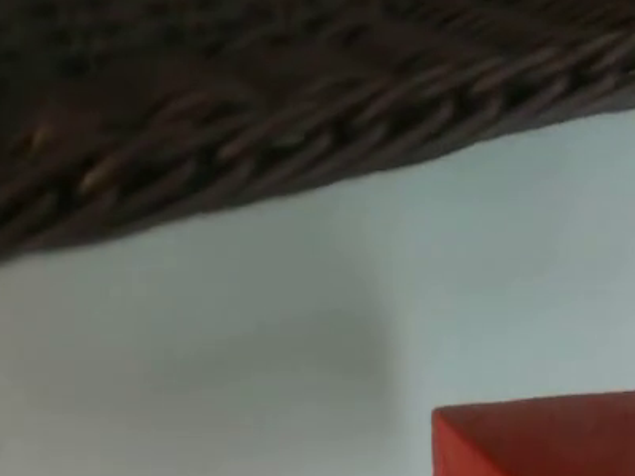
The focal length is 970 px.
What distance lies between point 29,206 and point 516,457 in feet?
0.281

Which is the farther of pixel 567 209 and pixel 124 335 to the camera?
pixel 567 209

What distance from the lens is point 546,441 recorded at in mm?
126

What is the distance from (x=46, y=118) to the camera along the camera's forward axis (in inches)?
7.08

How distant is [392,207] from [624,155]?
0.064 m

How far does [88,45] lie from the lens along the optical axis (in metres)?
0.209

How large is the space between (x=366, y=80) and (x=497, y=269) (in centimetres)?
8.0

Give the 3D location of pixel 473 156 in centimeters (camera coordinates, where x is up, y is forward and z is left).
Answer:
(2.0, 24.3, -3.9)

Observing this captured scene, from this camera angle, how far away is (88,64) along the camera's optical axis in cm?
21.0

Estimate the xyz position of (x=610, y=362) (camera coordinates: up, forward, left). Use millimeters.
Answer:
(-32, 247, -75)

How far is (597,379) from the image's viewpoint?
246 mm

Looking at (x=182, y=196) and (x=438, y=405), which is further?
(x=438, y=405)

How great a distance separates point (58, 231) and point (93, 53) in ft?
0.214

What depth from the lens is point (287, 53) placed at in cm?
20.7

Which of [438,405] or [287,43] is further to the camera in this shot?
[438,405]

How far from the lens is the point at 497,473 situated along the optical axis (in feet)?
0.381

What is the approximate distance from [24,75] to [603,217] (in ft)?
0.470

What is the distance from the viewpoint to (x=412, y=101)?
0.178m

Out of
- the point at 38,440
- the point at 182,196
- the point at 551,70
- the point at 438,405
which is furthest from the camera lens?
the point at 438,405

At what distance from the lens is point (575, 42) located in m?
0.191

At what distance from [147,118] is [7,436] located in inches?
3.34

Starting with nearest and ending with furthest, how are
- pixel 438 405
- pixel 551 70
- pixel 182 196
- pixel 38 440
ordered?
pixel 182 196, pixel 551 70, pixel 38 440, pixel 438 405

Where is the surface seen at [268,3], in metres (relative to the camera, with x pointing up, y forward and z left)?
(0.051, 0.219, 0.011)
